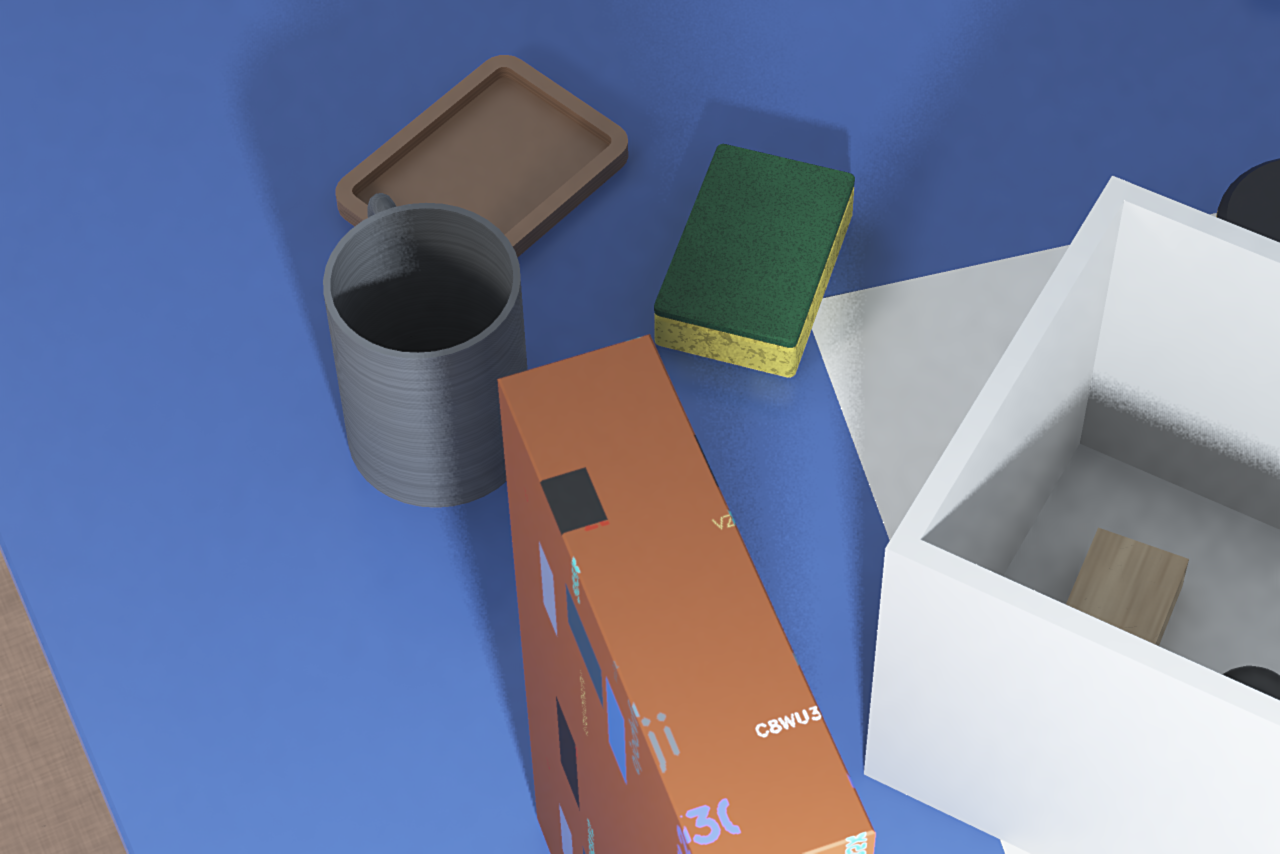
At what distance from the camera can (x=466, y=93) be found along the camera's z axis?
56.35 inches

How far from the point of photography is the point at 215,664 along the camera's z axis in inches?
49.74

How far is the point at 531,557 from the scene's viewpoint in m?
1.01

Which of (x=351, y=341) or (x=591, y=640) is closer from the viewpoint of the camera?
(x=591, y=640)

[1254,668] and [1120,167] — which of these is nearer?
[1254,668]

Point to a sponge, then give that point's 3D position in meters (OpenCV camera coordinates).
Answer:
(754, 260), at (0.051, -0.075, 1.347)

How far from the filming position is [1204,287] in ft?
3.92

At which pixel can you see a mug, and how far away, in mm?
(419, 305), 1317 mm

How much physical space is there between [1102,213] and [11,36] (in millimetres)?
580

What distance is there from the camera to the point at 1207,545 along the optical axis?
128.6cm

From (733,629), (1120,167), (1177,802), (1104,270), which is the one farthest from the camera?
(1120,167)

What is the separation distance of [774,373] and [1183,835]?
0.31 metres

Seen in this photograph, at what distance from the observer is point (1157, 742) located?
1094 mm

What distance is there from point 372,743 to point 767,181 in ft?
1.06

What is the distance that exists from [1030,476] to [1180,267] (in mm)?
110

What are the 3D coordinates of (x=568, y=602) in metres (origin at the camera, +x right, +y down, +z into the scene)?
(-0.023, 0.056, 0.963)

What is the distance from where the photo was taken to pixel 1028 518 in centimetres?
127.8

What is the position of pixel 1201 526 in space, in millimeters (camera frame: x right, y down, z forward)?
(241, 43, 1292)

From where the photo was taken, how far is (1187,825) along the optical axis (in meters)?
1.13
